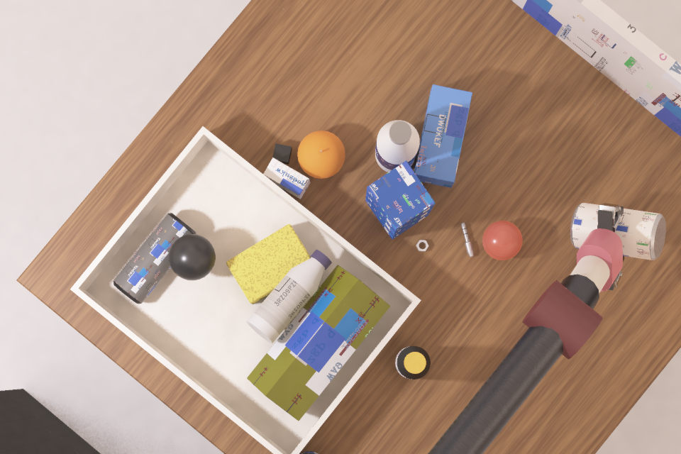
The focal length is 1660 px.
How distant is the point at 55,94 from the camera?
3.353 meters

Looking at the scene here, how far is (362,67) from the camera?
2470mm

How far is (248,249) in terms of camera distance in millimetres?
2407

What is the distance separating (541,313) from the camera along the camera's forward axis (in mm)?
2147

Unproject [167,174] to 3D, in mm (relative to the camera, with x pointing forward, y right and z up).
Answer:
(2383, -248, 75)

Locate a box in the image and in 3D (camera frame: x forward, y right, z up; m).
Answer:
(318, 342), at (2.344, -0.031, -0.163)

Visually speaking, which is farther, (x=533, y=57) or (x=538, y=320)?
(x=533, y=57)

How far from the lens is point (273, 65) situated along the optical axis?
2.471 m

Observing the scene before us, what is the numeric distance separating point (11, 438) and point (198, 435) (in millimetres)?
607

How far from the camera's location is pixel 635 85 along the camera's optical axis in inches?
94.31

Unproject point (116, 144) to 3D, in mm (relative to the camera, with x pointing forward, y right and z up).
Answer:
(3345, -450, 166)

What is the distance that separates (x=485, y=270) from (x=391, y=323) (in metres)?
0.159

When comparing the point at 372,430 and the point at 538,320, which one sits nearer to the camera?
the point at 538,320

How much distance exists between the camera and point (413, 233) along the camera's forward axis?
245.0cm

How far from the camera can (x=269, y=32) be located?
2.475 meters

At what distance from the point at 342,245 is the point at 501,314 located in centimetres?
25.9

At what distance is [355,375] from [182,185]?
15.10 inches

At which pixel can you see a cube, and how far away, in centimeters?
(282, 153), 243.6 centimeters

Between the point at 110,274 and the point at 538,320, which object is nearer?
the point at 538,320
